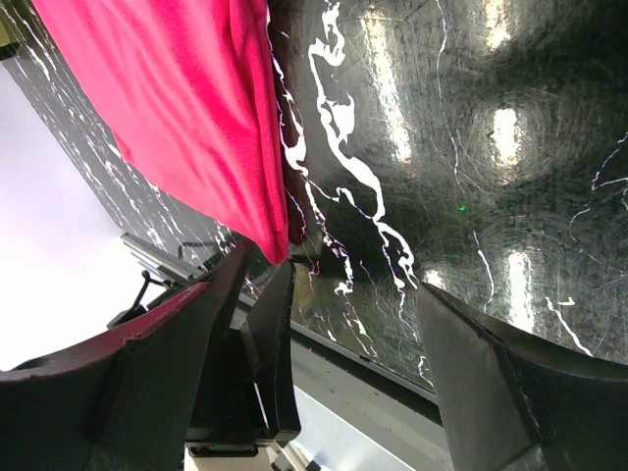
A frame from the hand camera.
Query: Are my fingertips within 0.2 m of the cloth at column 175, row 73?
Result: yep
